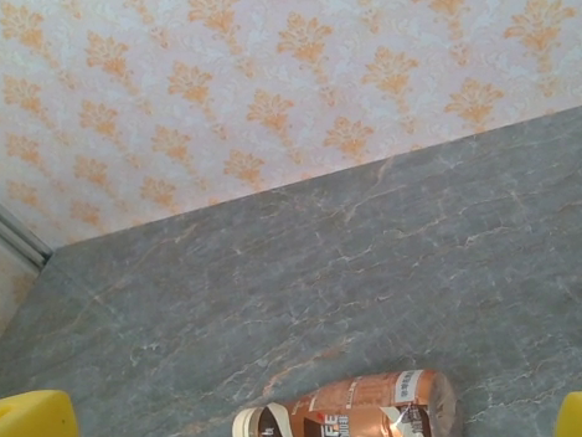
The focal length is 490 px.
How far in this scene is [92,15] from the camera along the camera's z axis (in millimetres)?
518

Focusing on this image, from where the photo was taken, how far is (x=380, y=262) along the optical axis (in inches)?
17.84

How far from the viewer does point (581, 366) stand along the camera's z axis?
0.308 metres

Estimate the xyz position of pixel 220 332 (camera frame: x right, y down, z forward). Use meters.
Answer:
(-0.070, 0.113, 0.485)

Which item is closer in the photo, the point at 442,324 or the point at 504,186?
the point at 442,324

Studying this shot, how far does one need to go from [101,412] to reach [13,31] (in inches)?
16.55

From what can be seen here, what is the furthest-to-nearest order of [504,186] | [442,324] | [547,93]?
[547,93] → [504,186] → [442,324]

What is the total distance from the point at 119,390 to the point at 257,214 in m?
0.248

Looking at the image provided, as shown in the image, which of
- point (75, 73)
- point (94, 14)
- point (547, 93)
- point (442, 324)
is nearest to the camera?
point (442, 324)

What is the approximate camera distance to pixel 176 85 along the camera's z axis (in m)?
0.559

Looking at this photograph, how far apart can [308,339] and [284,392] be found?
0.168 feet

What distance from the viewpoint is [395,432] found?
0.905 feet

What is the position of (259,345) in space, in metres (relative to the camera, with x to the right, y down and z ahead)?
(-0.028, 0.118, 0.449)

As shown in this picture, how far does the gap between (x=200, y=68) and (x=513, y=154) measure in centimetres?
34.1

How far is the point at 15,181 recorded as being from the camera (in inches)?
28.56

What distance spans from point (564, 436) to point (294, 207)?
0.493 m

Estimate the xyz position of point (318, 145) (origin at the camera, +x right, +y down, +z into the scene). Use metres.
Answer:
(0.033, -0.086, 0.579)

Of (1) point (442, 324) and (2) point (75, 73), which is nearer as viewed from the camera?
(1) point (442, 324)

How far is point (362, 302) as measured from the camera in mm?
430

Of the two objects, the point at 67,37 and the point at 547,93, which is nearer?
the point at 547,93

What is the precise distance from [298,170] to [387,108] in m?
0.140

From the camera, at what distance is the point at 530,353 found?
12.95 inches

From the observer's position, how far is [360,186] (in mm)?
546
